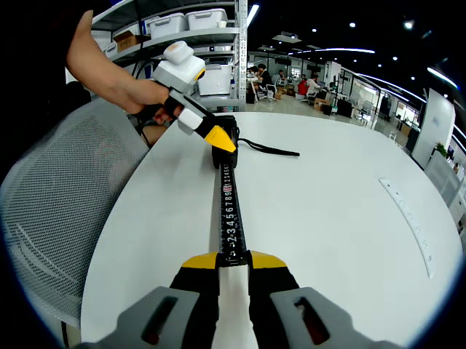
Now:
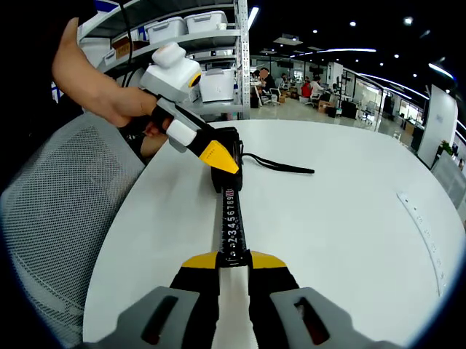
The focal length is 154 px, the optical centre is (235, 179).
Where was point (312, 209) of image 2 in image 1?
[298, 185]
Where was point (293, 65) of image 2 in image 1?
[290, 62]
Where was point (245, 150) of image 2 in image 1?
[240, 136]
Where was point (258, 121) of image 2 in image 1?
[255, 113]
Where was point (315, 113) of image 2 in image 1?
[311, 110]
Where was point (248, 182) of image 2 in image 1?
[243, 163]
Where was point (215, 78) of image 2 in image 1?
[212, 73]
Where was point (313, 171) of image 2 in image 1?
[299, 154]
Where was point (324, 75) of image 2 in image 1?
[321, 73]
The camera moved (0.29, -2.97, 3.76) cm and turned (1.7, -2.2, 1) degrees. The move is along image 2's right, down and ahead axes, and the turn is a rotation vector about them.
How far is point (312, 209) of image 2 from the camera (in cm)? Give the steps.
Match in image 1: (298, 185)
Lens distortion: too large to triangulate
Depth by eye ≈ 20.3 cm
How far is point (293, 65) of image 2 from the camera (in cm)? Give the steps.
Match in image 1: (290, 62)
Lens distortion: too large to triangulate
Depth by eye ≈ 423.2 cm
